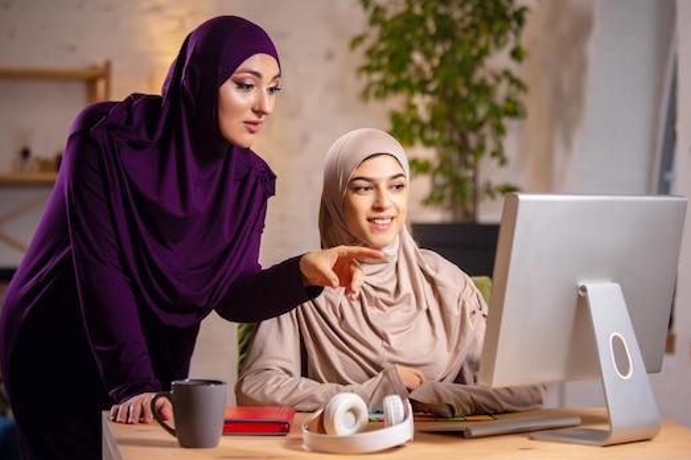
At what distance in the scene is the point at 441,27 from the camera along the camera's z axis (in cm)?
469

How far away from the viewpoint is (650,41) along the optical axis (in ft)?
14.6

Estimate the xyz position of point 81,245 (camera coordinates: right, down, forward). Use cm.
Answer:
(-47, 3, 198)

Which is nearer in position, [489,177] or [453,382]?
[453,382]

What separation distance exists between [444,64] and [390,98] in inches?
29.5

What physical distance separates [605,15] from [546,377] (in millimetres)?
2947

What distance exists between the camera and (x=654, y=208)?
180 cm

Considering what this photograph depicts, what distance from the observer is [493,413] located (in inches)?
80.2

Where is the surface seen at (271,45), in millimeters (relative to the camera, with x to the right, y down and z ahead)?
(-138, -344, 2071)

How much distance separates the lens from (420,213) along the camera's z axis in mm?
5522

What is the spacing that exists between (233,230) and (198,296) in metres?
0.15

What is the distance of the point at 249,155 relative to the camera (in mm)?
2217

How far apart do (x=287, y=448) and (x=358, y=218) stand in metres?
0.65

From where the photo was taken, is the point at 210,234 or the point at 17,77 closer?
the point at 210,234

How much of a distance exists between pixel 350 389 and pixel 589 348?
0.46m

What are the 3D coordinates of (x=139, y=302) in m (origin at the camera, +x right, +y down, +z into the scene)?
(-0.39, 0.14, 2.10)

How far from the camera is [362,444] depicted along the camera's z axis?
1613 mm

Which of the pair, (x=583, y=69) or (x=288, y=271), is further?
(x=583, y=69)

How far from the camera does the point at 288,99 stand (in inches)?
211

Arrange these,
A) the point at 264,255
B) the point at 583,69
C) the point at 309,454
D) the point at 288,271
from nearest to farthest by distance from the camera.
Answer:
the point at 309,454
the point at 288,271
the point at 583,69
the point at 264,255

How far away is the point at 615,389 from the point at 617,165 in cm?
291

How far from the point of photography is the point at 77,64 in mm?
5160

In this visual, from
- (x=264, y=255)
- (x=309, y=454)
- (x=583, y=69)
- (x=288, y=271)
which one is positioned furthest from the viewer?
(x=264, y=255)
